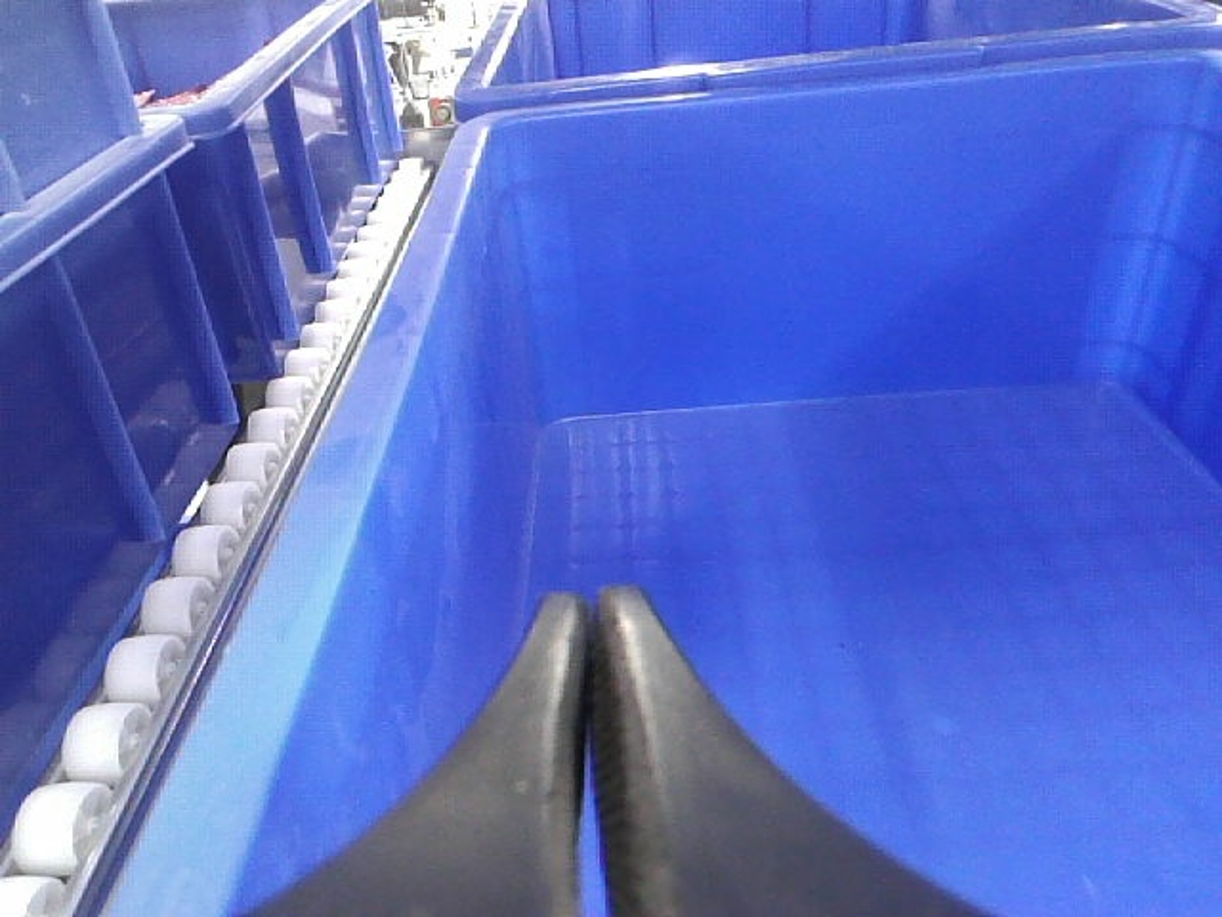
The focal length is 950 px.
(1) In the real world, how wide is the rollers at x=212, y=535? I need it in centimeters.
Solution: 2.6 cm
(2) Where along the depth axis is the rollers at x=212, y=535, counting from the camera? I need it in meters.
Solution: 0.445 m
